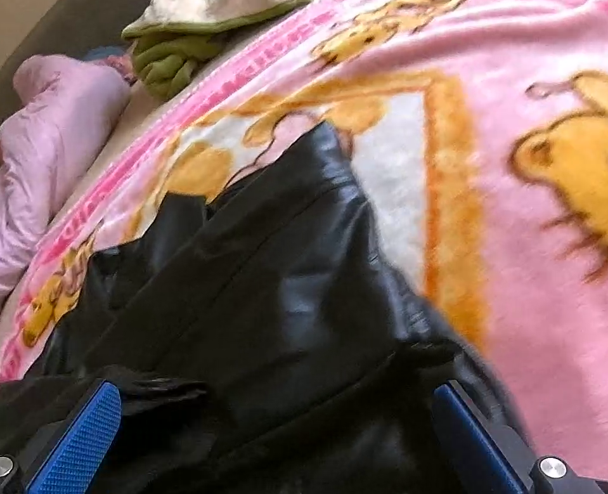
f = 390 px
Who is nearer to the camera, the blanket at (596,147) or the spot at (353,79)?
The blanket at (596,147).
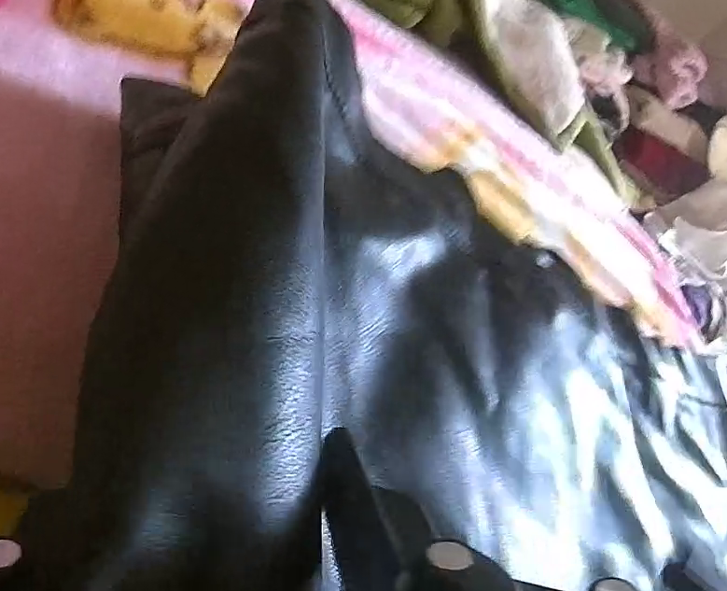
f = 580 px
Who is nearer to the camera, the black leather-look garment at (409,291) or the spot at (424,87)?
The black leather-look garment at (409,291).
